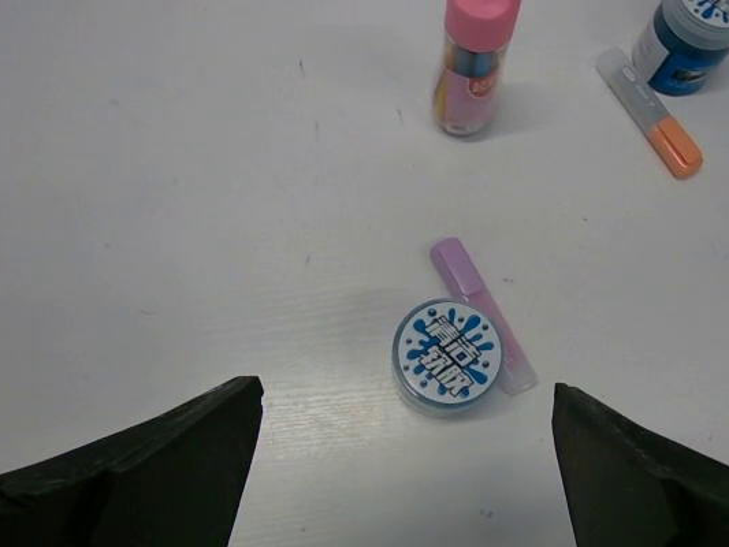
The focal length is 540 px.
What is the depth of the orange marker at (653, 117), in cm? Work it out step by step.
Actual size ≈ 12.2 cm
Edges: (606, 52), (695, 173)
Size in the image = √((695 - 606)² + (173 - 52)²) = 150 px
Distance from the camera = focal length × actual size / size in the image = 540 × 12.2 / 150 = 43.9 cm
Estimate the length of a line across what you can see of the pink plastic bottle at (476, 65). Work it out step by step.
Actual size ≈ 3.7 cm
Edges: (442, 61), (499, 69)
Size in the image = √((499 - 442)² + (69 - 61)²) = 58 px
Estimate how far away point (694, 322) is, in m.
0.387
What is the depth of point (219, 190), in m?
0.389
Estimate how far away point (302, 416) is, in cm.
35.8
